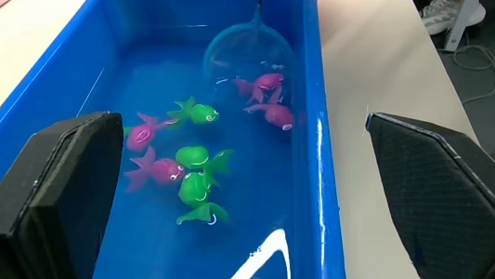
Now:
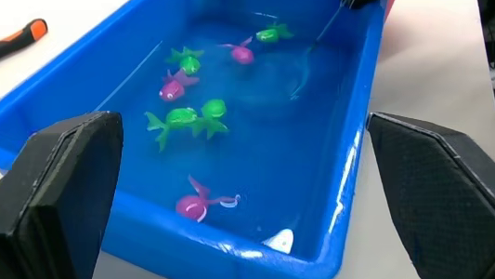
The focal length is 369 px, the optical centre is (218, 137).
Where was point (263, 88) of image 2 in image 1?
[214, 103]
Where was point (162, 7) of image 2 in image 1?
[86, 45]
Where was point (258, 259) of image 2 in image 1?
out of view
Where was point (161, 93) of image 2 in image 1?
hidden
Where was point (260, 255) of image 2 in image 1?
out of view
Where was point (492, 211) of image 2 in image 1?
on the gripper
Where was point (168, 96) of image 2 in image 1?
hidden
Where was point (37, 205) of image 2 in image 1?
on the gripper
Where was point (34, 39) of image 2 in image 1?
out of view
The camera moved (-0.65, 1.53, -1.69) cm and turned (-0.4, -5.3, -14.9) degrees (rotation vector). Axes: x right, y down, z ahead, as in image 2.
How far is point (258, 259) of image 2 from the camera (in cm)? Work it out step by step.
Match in image 1: out of view, so can't triangulate
Depth ~ 13.7 cm
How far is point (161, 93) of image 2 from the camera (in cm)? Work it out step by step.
Match in image 1: hidden, so can't triangulate
Depth ~ 30.9 cm
